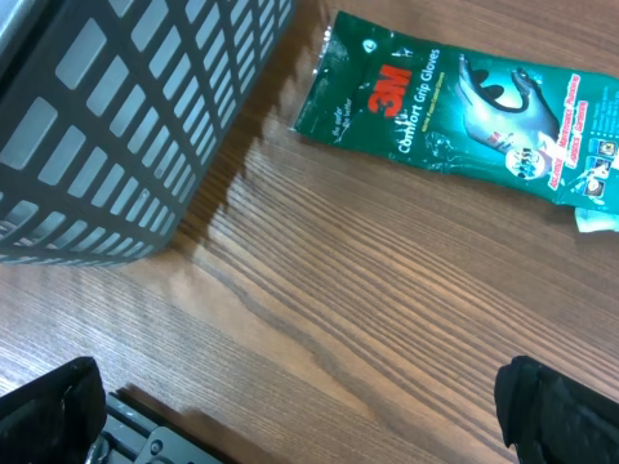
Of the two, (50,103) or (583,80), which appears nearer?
(50,103)

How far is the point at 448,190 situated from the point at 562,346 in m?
0.166

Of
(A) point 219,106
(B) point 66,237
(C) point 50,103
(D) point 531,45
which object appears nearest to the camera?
(C) point 50,103

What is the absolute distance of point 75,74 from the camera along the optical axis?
15.8 cm

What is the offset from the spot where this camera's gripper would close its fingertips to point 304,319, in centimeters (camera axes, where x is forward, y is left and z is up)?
(27.2, 0.2, -4.2)

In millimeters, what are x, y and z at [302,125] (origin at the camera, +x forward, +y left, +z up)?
(396, 7, 100)

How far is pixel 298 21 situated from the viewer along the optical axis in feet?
1.422

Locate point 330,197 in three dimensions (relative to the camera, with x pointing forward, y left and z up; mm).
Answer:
(390, -20, 32)

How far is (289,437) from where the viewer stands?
34.7 centimetres

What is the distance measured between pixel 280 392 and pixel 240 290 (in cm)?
9.4

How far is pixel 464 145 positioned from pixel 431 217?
0.071 metres

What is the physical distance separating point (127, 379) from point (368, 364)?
209mm

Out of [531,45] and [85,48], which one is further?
[531,45]

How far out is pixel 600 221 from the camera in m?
0.354

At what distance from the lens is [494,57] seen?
1.312ft

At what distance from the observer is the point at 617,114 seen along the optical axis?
0.365 metres

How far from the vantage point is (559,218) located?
1.251ft

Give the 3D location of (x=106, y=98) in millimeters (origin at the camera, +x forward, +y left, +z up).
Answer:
(184, 90, 59)

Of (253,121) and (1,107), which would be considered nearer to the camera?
(1,107)

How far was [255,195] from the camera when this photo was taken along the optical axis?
1.288ft

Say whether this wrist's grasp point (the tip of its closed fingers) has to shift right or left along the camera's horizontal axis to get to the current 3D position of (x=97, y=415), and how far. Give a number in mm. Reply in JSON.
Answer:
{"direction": "left", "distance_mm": 47}

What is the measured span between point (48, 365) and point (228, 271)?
179 millimetres

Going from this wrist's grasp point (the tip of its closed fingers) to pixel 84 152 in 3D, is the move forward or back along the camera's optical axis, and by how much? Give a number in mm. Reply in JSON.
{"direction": "forward", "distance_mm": 93}

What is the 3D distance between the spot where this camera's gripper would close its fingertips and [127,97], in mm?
168

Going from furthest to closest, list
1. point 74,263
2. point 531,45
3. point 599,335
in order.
point 531,45
point 599,335
point 74,263

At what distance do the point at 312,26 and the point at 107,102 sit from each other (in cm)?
30.5

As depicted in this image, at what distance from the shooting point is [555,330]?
36.0 cm
